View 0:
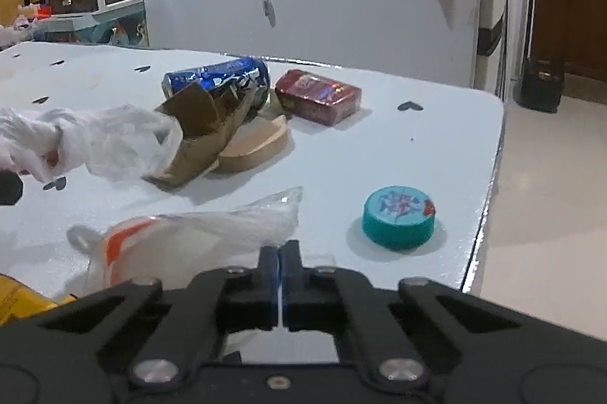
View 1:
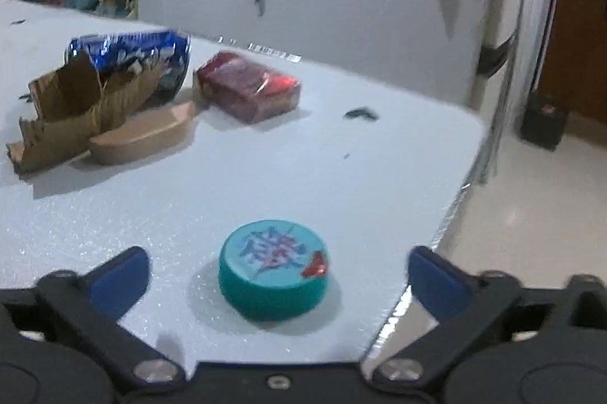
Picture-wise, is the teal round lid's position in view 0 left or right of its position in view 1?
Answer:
right
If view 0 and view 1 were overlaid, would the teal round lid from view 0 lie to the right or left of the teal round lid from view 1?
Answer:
right
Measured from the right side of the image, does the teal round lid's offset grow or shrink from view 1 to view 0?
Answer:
shrink
